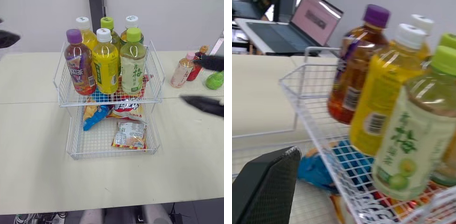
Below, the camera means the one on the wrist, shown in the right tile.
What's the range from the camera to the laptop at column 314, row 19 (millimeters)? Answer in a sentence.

From the lens, the laptop at column 314, row 19 is about 1293 mm away.

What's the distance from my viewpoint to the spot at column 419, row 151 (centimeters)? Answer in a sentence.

Looking through the camera, the spot at column 419, row 151 is about 21.5 cm away.

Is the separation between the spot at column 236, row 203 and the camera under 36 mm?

No.

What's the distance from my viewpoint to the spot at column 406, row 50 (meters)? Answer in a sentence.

The spot at column 406, row 50 is at a depth of 0.249 m.

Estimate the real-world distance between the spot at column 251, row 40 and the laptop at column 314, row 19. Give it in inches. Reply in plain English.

Straight-line distance, the spot at column 251, row 40 to the laptop at column 314, row 19: 12.5 in.

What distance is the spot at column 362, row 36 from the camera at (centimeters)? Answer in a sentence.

The spot at column 362, row 36 has a depth from the camera of 30.1 cm.

